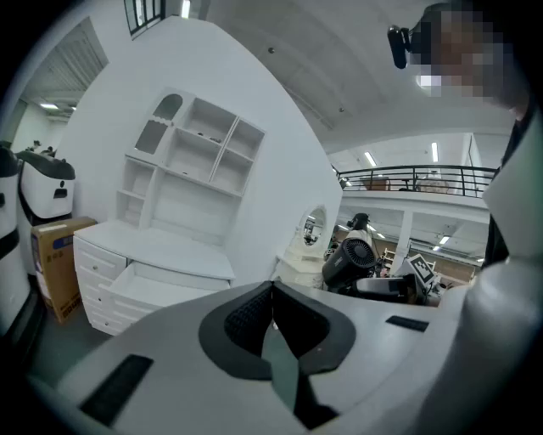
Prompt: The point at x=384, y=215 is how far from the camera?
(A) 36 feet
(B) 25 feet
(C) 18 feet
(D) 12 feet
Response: D

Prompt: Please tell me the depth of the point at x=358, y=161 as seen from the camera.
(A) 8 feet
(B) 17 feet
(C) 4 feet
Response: B

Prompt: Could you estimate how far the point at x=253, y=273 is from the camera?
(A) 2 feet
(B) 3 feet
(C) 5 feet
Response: C

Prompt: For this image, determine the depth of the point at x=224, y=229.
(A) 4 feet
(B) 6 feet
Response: A

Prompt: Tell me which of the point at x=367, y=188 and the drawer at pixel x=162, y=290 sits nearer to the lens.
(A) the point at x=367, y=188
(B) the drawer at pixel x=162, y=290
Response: B

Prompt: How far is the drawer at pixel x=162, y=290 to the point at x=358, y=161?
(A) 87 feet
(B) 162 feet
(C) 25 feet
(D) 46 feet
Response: C

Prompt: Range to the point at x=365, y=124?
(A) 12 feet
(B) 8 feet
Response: A

